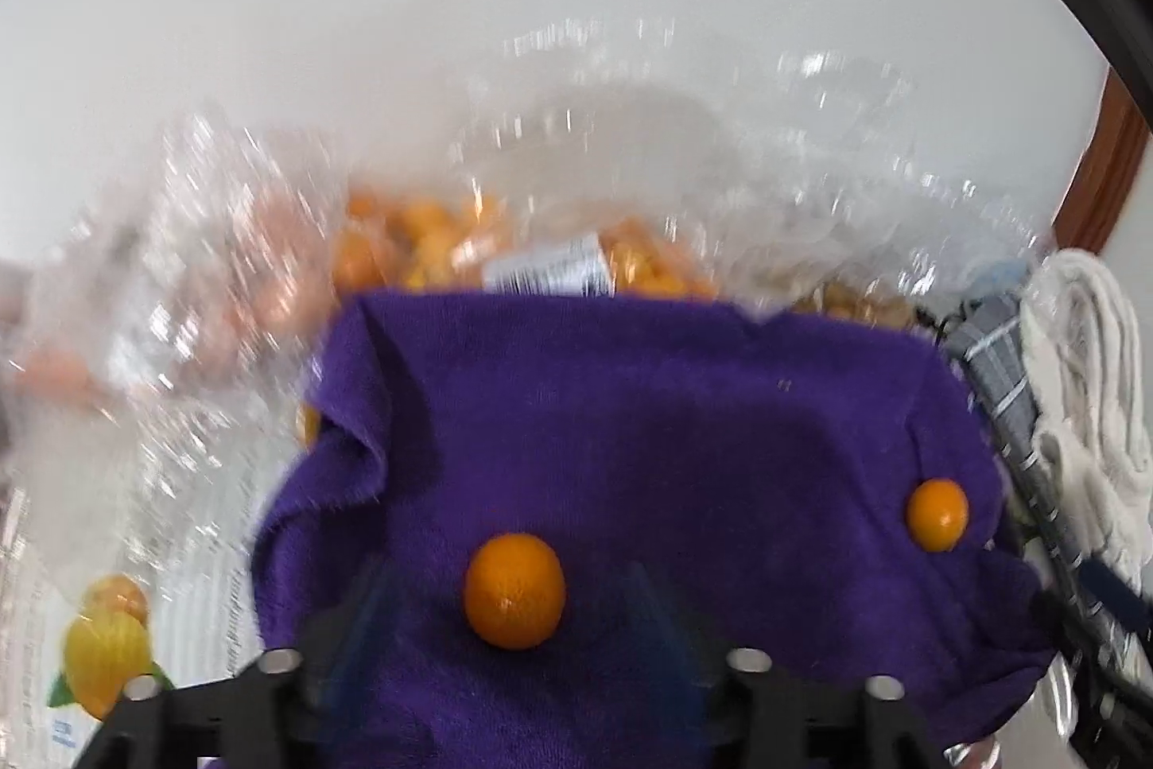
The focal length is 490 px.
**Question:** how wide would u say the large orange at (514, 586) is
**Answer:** Approx. 3.1 cm.

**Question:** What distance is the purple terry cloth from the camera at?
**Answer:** Approx. 20.0 cm.

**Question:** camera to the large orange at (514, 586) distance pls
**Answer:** Approx. 13.9 cm.

